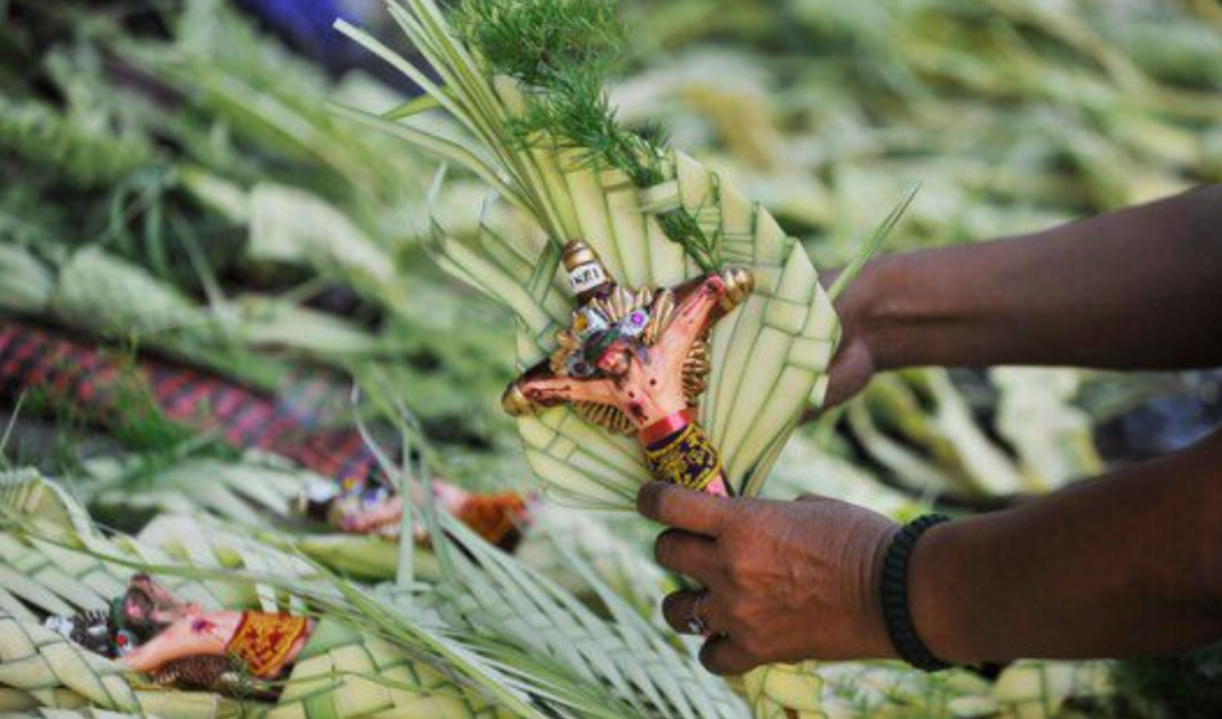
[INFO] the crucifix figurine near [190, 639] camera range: 100 cm
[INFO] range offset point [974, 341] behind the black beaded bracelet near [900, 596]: 24 cm
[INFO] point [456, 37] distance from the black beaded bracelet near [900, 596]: 33 cm
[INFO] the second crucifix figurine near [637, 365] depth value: 93 cm
